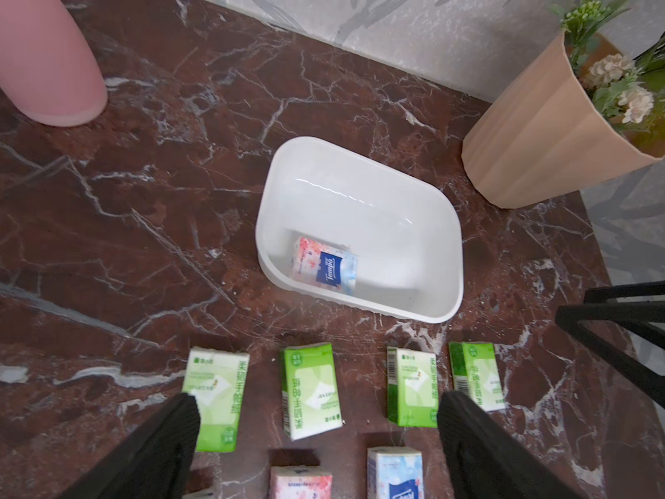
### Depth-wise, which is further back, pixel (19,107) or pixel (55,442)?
It would be pixel (19,107).

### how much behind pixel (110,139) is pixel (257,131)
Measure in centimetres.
7.5 cm, approximately.

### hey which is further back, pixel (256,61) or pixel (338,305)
Farther: pixel (256,61)

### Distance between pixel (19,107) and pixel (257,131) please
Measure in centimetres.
About 23.2 cm apart.

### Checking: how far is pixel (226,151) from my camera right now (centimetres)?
33.8 cm, roughly.

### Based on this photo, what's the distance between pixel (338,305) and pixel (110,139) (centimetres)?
30.6 cm

